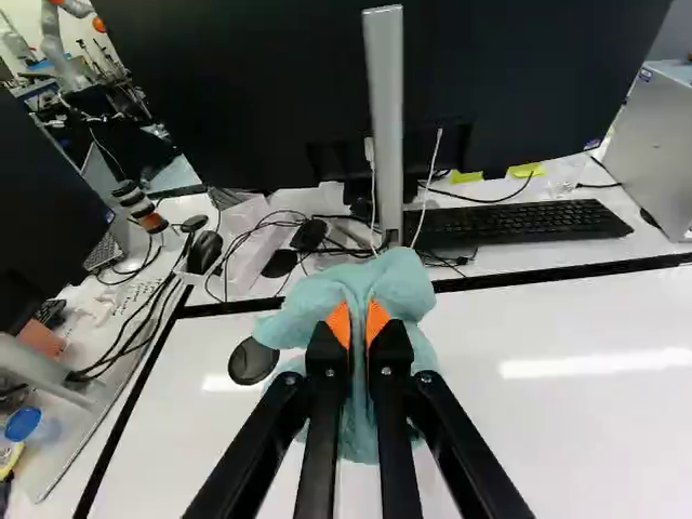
Query: Of the large black monitor at pixel (249,85) and the monitor stand at pixel (386,119), which is a longer way from the camera?
Result: large black monitor
Query: What's the physical length of the black keyboard at pixel (518,224)? In centimetres, please.
Result: 39
Query: Distance of the round dark disc at pixel (252,361) from the lens? In centimetres, please.
Result: 42
Query: For this image, determine the depth of the black keyboard at pixel (518,224). In centimetres, please.
Result: 52
Query: Distance, the monitor stand at pixel (386,119) to the large black monitor at pixel (249,85)? In centimetres, please.
Result: 21
